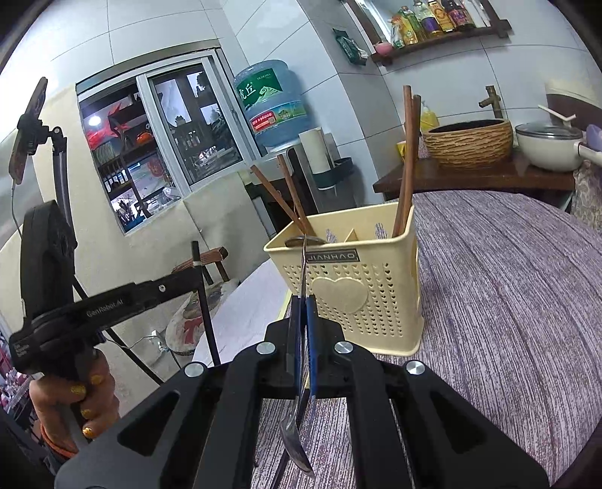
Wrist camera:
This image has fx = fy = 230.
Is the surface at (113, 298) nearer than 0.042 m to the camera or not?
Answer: nope
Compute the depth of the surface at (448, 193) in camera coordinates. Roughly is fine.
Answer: 51 cm
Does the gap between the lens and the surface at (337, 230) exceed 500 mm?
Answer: nope
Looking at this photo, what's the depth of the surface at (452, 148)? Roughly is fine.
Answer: 58 cm
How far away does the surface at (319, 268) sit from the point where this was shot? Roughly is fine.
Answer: 20 cm
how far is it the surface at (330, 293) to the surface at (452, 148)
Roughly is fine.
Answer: 68 cm
